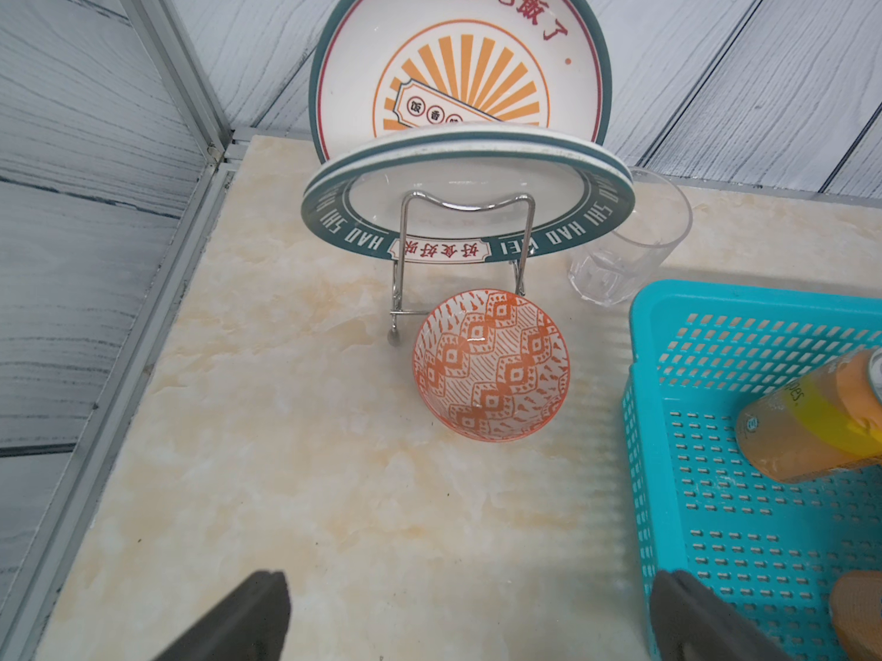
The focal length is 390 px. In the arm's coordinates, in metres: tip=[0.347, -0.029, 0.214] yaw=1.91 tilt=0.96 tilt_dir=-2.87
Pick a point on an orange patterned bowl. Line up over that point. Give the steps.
Orange patterned bowl: at (491, 365)
Spot straight below the gripper: (432, 580)
Gap right in the picture ≈ 0.047 m
Gap up in the picture ≈ 0.150 m
Picture right, in the arm's axes = (cos(yaw), sin(yaw)) = (cos(1.91), sin(1.91)) = (-0.333, 0.943)
Picture up, in the arm's axes = (-sin(yaw), cos(yaw)) = (-0.943, -0.333)
Move = gap right × picture right + gap up × picture up = 0.047 × (-0.333, 0.943) + 0.150 × (-0.943, -0.333) = (-0.157, -0.006) m
Target = tip + move = (0.347, -0.029) + (-0.157, -0.006) = (0.190, -0.035) m
Length of the move = √((-0.157)² + (-0.006)²) = 0.157 m
Already lined up (within 0.02 m)? 0.157 ≥ 0.02, so no
